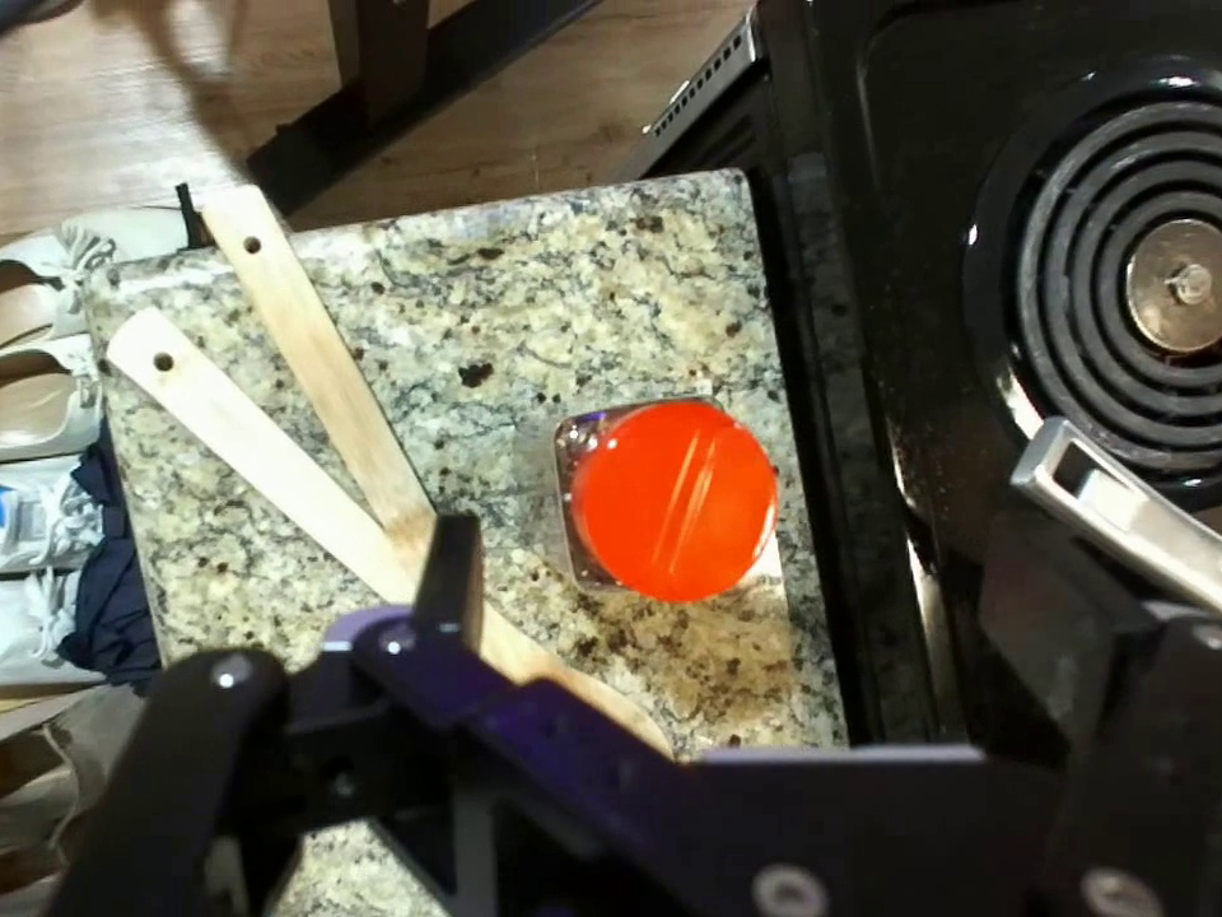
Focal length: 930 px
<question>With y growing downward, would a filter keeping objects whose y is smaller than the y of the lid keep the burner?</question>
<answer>yes</answer>
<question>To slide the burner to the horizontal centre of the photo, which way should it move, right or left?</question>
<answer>left</answer>
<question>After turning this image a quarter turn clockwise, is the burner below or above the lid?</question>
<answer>below</answer>
